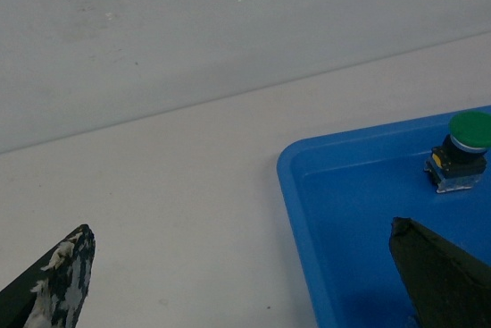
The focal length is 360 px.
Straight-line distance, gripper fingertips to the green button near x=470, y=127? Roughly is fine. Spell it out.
twenty-eight centimetres
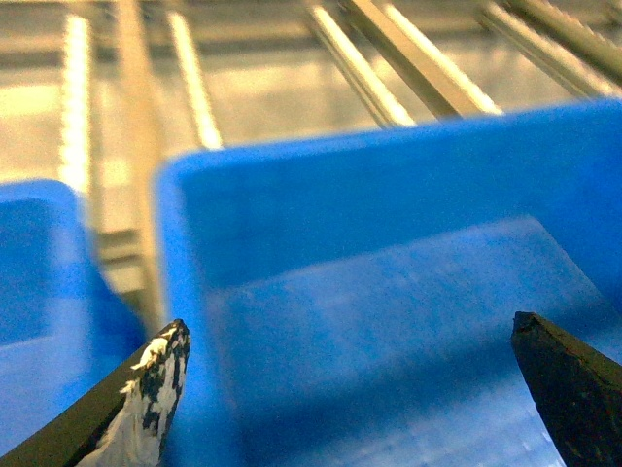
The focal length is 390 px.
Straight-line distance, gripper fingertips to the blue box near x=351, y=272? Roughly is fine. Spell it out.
thirty centimetres
